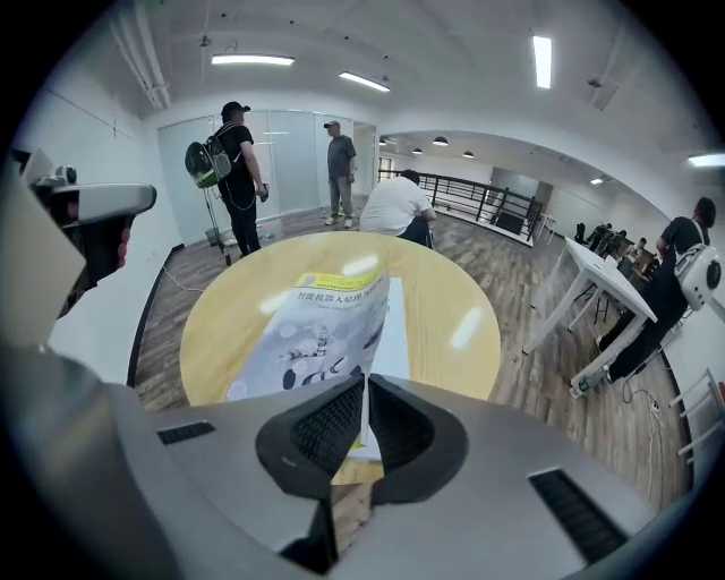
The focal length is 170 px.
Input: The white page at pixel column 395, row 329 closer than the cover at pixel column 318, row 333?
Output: No.
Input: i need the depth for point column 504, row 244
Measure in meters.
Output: 2.740 meters from the camera.
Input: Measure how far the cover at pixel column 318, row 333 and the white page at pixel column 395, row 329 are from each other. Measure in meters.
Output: About 0.108 meters apart.
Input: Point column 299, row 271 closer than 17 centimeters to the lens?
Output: No.
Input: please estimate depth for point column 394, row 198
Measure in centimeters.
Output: Depth: 133.1 centimeters.
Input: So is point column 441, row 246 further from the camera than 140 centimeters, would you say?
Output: Yes.
